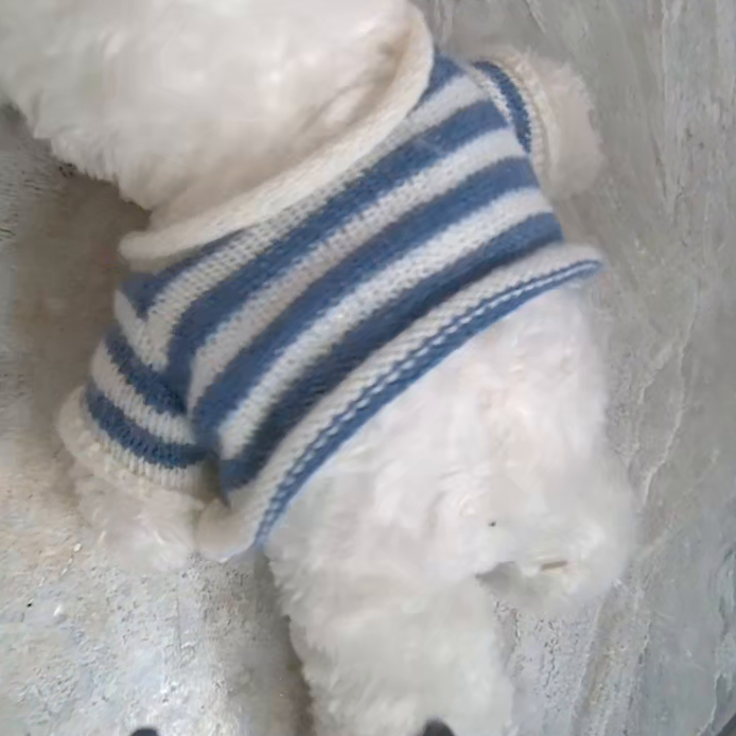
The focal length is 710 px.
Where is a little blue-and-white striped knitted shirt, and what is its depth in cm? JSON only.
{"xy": [269, 334], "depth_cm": 15.8}
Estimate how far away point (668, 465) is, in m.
0.375
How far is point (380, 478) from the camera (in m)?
0.166
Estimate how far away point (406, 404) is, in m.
0.161
